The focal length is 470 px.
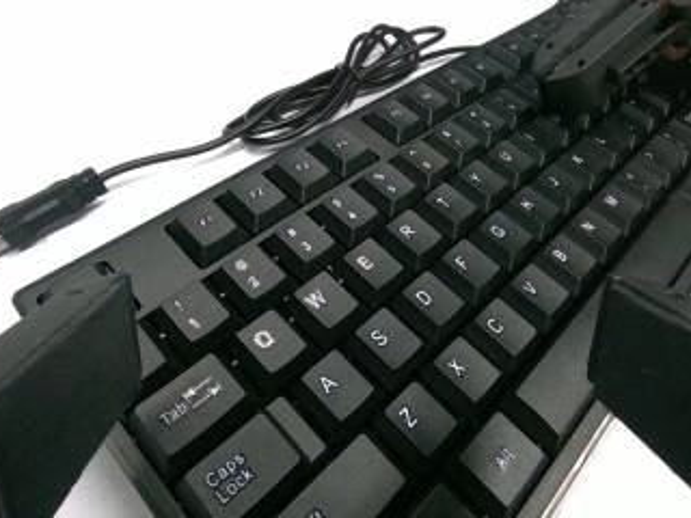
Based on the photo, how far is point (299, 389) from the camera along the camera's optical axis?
0.11m

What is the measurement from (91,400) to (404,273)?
0.09m

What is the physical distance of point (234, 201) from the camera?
144mm

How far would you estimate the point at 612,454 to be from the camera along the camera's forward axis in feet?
0.44

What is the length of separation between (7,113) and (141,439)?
6.16 inches

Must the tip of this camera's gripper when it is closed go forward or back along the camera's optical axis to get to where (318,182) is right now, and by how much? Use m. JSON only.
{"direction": "forward", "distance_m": 0.039}

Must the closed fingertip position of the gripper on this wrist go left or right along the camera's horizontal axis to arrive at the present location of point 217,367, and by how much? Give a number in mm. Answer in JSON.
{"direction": "left", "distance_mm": 35}

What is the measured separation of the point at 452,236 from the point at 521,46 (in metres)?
0.13

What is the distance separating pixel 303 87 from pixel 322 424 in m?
0.15

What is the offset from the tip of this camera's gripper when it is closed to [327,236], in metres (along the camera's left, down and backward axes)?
(0.009, -0.014, -0.026)

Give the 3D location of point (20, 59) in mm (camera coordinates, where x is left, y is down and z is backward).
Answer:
(147, -91, -203)

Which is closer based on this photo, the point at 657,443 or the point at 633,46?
the point at 657,443

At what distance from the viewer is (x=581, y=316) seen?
0.461 ft

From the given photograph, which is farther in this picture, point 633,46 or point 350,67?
point 350,67

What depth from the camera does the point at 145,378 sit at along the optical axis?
0.356ft

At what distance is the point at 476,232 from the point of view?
0.15 meters

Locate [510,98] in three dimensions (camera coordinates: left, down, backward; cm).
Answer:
(-6.8, -6.7, -19.8)

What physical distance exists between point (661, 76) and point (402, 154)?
0.508 ft

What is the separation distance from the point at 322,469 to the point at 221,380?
31mm

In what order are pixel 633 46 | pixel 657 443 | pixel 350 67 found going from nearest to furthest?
pixel 657 443 → pixel 633 46 → pixel 350 67

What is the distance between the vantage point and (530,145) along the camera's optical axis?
182 mm

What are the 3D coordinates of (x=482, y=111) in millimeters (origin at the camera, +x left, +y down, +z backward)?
(-55, -59, -190)

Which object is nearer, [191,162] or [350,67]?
[191,162]

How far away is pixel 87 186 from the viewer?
152 millimetres

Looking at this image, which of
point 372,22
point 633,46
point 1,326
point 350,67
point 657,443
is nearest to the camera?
point 657,443

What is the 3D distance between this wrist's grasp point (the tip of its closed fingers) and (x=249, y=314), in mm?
32

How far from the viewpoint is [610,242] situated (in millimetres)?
159
